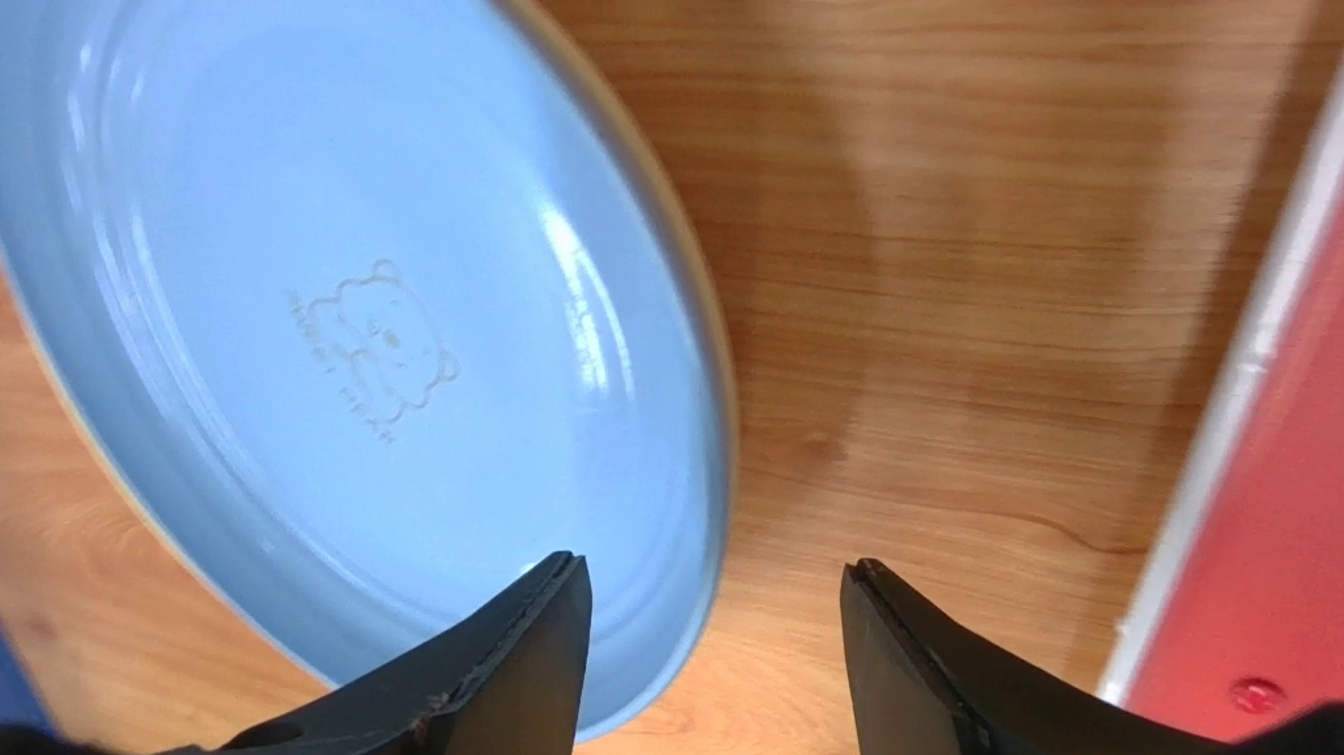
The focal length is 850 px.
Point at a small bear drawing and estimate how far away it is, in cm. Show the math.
Position in the image: (369, 320)
Edge pixels: (345, 281), (425, 404)
Size in pixels = sqrt((425 - 345)^2 + (404 - 281)^2) = 147 px
Real size: about 3.4 cm
Distance = focal length * real size / size in pixels = 850 * 3.4 / 147 = 19.7 cm
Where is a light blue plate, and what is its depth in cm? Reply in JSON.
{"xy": [333, 215], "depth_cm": 19.0}
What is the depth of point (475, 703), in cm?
8.6
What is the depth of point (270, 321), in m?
0.213
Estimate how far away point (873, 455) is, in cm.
18.3
